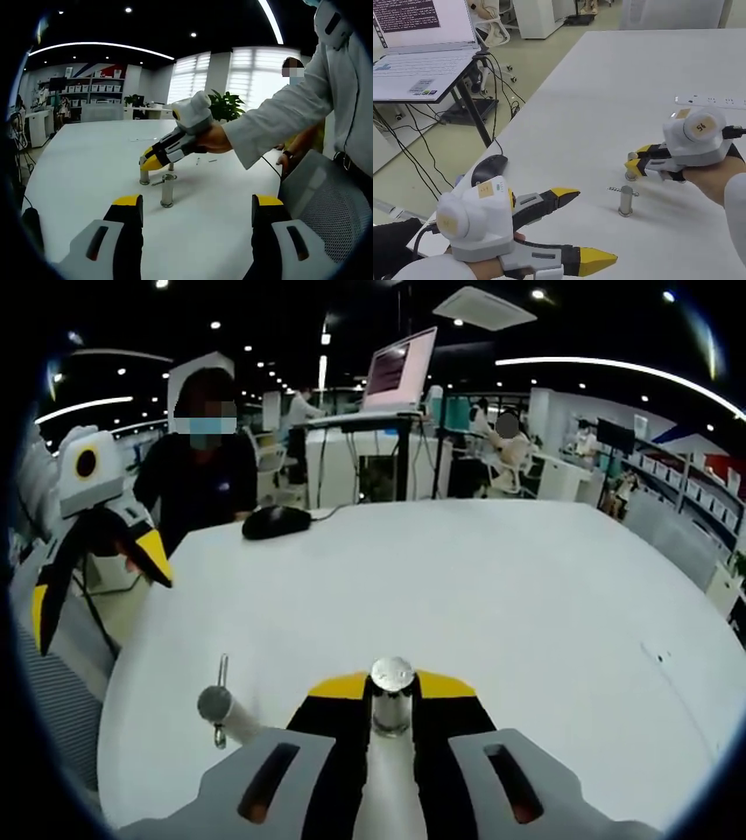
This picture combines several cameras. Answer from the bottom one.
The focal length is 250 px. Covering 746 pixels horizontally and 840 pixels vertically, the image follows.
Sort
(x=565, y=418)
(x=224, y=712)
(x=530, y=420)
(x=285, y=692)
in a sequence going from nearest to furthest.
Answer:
(x=224, y=712)
(x=285, y=692)
(x=565, y=418)
(x=530, y=420)

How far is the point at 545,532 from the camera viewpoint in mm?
400

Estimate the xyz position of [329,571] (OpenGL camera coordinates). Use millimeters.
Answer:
(-61, -6, -272)

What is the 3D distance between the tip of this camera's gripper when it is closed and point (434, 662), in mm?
63

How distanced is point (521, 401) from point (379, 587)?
20.638 feet

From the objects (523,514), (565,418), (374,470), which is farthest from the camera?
(565,418)

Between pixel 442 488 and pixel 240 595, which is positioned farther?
pixel 442 488

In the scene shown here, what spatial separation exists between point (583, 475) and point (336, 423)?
3.558 metres

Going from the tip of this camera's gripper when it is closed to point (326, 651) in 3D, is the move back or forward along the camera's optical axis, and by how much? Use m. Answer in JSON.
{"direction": "forward", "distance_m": 0.057}

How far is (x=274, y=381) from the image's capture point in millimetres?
3679

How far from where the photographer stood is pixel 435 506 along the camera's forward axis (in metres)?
0.458

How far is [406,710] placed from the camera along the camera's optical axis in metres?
0.116

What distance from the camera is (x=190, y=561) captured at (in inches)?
10.87

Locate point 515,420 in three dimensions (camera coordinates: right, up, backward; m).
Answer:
(1.189, 1.315, -1.712)

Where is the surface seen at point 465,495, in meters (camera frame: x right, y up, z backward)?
(0.747, 0.640, -2.112)

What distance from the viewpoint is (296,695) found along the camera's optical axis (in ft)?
0.484

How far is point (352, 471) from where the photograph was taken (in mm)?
1759

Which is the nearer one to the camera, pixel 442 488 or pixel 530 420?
pixel 442 488

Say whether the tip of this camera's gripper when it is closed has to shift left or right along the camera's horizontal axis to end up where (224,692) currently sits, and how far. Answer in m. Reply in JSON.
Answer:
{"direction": "left", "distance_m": 0.075}

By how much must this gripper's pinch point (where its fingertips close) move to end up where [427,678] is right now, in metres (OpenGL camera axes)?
(0.016, 0.009, 0.020)

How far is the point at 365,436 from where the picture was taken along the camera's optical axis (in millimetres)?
1687

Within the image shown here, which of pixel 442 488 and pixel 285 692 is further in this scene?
pixel 442 488

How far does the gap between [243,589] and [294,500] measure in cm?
260.6

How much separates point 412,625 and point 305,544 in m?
0.186

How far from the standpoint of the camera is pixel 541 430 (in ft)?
13.177

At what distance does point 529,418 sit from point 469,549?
602.1cm

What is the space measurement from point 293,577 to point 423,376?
50.2 centimetres
